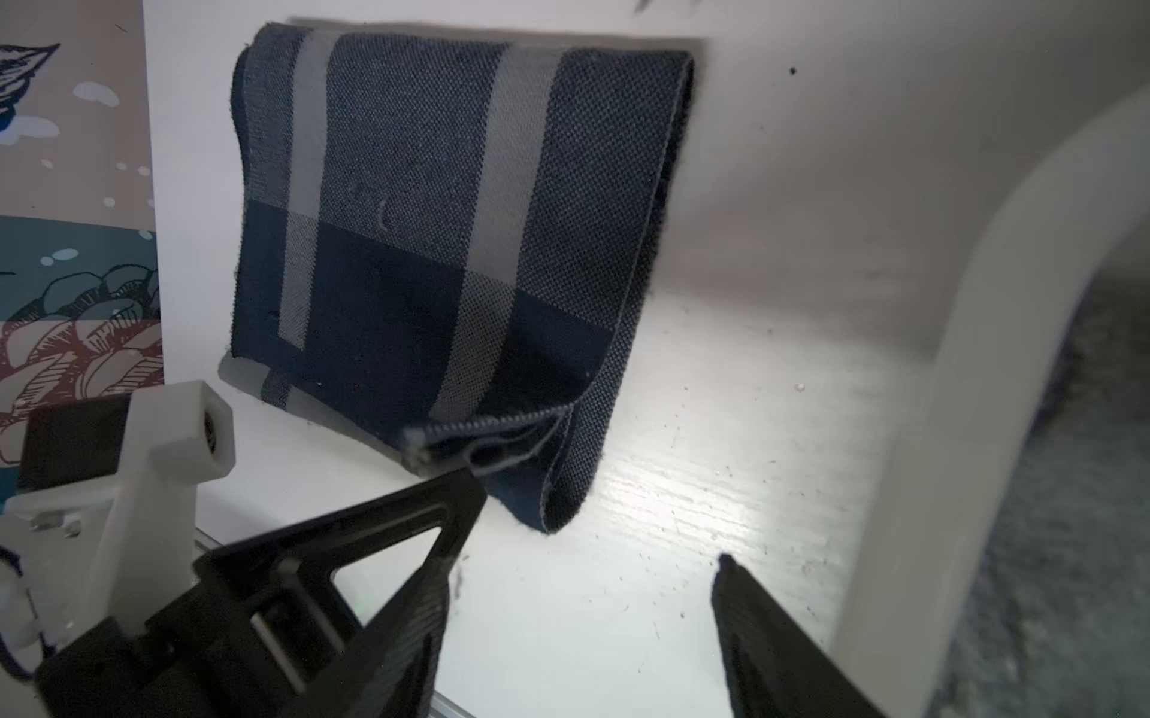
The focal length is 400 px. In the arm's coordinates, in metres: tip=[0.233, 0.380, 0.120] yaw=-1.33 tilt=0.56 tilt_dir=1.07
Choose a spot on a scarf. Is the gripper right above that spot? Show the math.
Scarf: pixel (436, 217)
Where the gripper would land: (672, 449)
Gap right in the picture ≈ -0.119 m
Gap up in the picture ≈ 0.105 m
Picture right, in the arm's axes = (cos(yaw), sin(yaw)) = (cos(-1.33), sin(-1.33)) = (0.238, -0.971)
Picture up, in the arm's axes = (-sin(yaw), cos(yaw)) = (0.971, 0.238)
Move = gap right * picture right + gap up * picture up = -0.119 * (0.238, -0.971) + 0.105 * (0.971, 0.238) = (0.074, 0.141) m
Goal = tip + move = (0.233, 0.380) + (0.074, 0.141) = (0.307, 0.521) m
Distance to move = sqrt(0.074^2 + 0.141^2) = 0.159 m
Lined up (within 0.02 m)? 0.159 >= 0.02, so no
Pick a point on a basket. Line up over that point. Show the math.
Basket: pixel (940, 376)
Where the gripper would land: (672, 449)
Gap right in the picture ≈ 0.097 m
Gap up in the picture ≈ 0.040 m
Picture right, in the arm's axes = (cos(yaw), sin(yaw)) = (cos(-1.33), sin(-1.33)) = (0.238, -0.971)
Picture up, in the arm's axes = (-sin(yaw), cos(yaw)) = (0.971, 0.238)
Move = gap right * picture right + gap up * picture up = 0.097 * (0.238, -0.971) + 0.040 * (0.971, 0.238) = (0.062, -0.085) m
Goal = tip + move = (0.233, 0.380) + (0.062, -0.085) = (0.295, 0.295) m
Distance to move = sqrt(0.062^2 + (-0.085)^2) = 0.105 m
Lined up before the move (within 0.02 m)? 0.105 >= 0.02, so no
